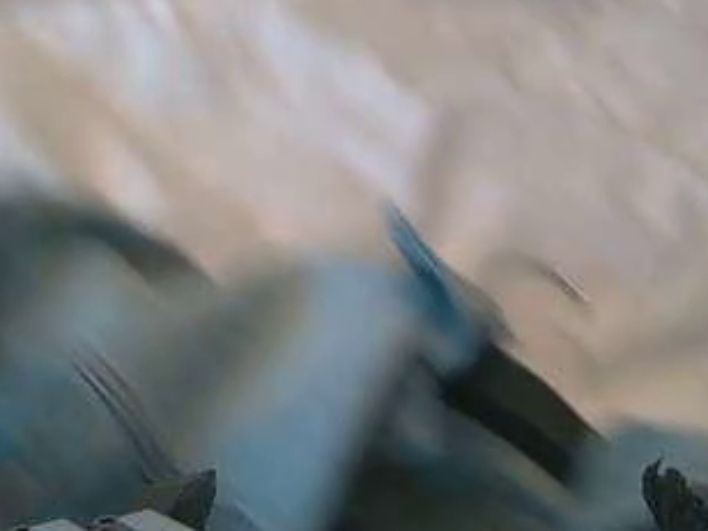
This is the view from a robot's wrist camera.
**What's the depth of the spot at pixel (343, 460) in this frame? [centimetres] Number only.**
32.6

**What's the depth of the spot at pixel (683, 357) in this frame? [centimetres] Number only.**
54.1

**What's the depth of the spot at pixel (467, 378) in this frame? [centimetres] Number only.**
37.5

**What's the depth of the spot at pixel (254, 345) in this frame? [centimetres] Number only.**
37.9

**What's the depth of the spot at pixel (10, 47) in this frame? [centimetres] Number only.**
55.5

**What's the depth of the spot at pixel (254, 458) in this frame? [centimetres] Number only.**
33.5

